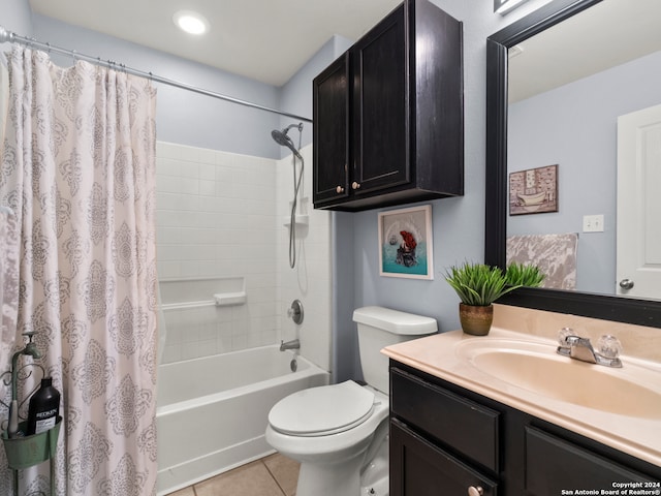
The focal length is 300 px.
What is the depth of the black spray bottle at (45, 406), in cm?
105.2
